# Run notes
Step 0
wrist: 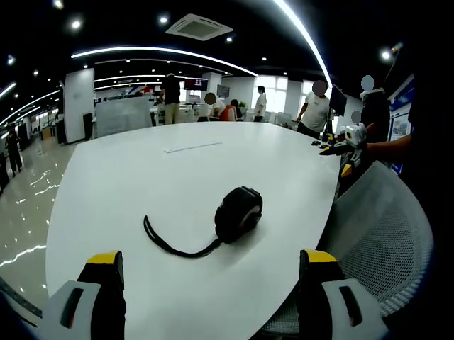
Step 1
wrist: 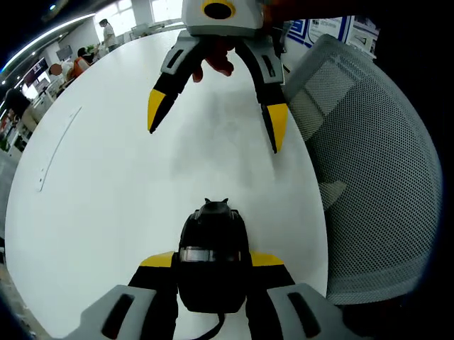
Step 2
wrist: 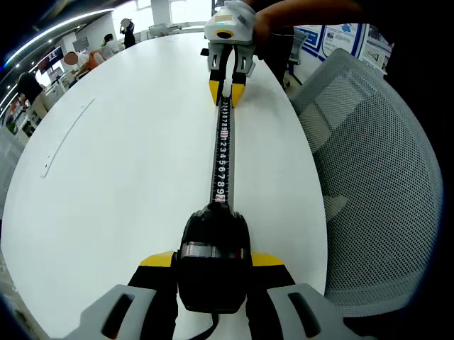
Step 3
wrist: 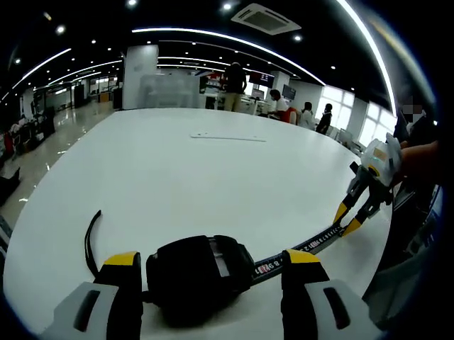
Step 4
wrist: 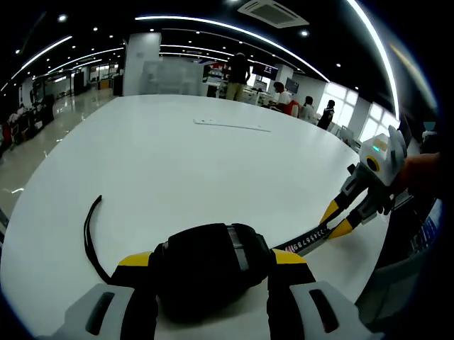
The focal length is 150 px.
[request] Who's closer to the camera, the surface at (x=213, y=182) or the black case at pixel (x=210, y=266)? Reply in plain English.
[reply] the black case at pixel (x=210, y=266)
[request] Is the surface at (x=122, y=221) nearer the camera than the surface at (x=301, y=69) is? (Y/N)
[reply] Y
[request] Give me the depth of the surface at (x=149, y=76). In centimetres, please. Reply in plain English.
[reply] That's 85.7 centimeters.
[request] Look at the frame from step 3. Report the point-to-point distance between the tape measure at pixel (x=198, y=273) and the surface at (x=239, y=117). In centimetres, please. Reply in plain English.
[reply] About 89.8 centimeters, straight-line.
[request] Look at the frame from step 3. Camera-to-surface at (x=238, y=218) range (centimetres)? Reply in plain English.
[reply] 21.8 centimeters from the camera.
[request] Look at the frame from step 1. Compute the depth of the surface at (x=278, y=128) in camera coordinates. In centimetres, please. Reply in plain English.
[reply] That's 13.2 centimeters.
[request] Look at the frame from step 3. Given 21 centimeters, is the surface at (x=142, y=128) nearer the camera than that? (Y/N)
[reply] N
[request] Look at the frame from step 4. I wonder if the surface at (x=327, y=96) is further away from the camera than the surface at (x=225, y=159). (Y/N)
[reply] Y
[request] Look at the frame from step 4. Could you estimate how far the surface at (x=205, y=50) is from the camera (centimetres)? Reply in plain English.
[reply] That's 455.7 centimeters.
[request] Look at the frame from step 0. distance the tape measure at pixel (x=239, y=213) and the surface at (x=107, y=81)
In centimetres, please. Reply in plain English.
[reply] Roughly 827.0 centimeters in a straight line.
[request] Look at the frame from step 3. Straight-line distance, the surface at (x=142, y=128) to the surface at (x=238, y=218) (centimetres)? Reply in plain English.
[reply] It's about 48.3 centimeters.
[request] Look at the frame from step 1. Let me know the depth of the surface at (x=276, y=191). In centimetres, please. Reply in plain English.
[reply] I'd say 18.1 centimeters.
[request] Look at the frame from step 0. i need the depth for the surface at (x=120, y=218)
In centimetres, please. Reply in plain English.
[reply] Close to 25.5 centimeters.
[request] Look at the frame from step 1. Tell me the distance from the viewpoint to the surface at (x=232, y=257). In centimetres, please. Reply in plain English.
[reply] Depth: 7.7 centimeters.
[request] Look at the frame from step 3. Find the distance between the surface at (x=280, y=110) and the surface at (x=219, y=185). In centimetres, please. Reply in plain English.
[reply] roughly 354.2 centimeters
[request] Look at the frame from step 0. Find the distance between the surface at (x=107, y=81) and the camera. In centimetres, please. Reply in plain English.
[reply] It's 450.3 centimeters away.
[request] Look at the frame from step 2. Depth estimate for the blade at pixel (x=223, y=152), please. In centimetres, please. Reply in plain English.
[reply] The depth is 20.2 centimeters.
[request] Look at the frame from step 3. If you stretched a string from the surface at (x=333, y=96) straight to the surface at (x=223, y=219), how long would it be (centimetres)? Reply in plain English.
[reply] It's about 675.3 centimeters.
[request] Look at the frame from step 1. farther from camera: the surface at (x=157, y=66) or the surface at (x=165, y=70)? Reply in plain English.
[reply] It would be the surface at (x=157, y=66).
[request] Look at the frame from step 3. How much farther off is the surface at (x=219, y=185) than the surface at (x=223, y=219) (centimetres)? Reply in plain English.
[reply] Close to 6.4 centimeters.
